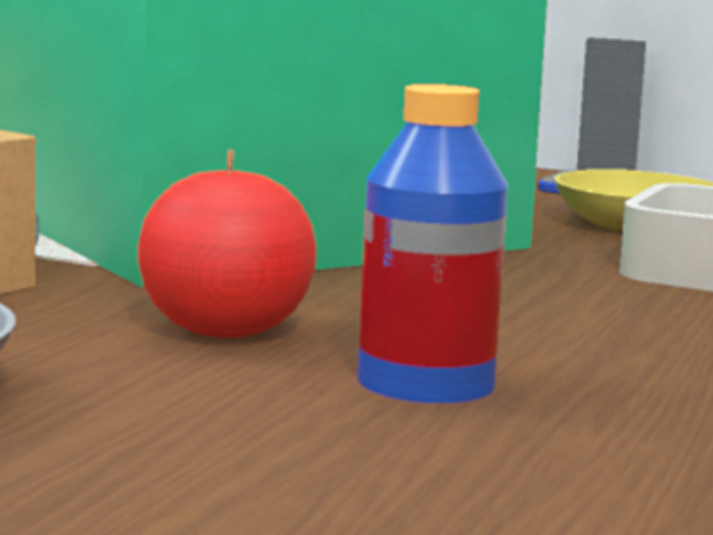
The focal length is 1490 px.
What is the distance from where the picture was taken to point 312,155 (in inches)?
31.85

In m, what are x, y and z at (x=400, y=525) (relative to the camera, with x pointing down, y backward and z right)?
(0.083, -0.487, 0.014)

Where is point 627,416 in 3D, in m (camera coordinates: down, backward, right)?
(0.060, -0.608, 0.109)

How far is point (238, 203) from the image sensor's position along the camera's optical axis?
0.657 m

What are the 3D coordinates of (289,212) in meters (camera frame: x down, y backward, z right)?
(-0.025, -0.669, -0.030)

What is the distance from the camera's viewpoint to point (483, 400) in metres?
0.619

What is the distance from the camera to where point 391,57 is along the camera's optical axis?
824 mm

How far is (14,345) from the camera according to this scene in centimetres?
66.1

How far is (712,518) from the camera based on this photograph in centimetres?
50.7

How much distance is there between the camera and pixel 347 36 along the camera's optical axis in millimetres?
805

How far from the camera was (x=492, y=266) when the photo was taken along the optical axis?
0.610 m

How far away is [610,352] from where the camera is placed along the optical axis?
69.8 cm
